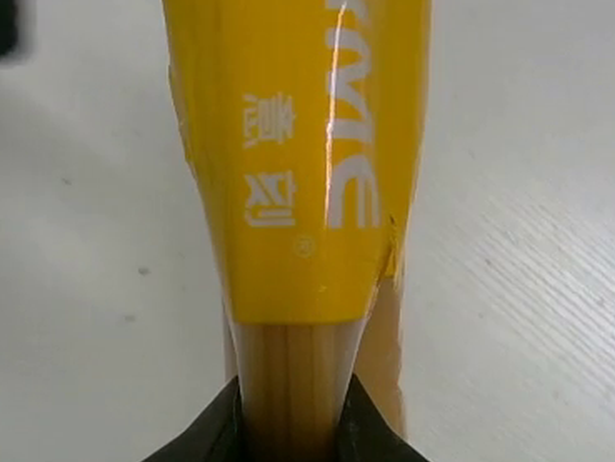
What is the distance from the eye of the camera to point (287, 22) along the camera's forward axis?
0.341 feet

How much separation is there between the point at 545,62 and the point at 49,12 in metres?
0.282

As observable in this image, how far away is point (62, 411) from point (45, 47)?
208 mm

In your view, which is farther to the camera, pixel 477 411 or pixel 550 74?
pixel 550 74

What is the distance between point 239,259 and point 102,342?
27.5 centimetres

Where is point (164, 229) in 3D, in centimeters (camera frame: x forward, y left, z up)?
(36.5, 7.8, 0.0)

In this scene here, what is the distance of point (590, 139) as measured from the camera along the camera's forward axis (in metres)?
0.346

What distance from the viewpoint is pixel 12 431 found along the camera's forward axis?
353 mm

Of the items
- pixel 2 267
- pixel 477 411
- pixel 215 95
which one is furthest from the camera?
pixel 2 267

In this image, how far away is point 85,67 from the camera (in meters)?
0.390

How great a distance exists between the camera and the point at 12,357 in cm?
36.1

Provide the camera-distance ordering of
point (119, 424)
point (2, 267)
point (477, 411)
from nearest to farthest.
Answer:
point (477, 411), point (119, 424), point (2, 267)

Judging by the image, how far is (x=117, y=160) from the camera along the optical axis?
0.376 meters

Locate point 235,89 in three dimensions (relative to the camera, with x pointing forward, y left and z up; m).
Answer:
(0.105, 0.011, 0.022)

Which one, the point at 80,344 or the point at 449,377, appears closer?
the point at 449,377

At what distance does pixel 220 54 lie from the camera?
0.106 metres

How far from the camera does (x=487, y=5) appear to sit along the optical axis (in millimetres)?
367

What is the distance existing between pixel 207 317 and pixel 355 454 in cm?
26.7

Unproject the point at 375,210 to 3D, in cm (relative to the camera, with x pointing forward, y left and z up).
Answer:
(11.3, -1.2, 0.3)

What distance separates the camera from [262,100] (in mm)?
105

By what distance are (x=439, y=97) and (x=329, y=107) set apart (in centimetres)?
26.8

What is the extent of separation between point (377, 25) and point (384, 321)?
0.799 feet
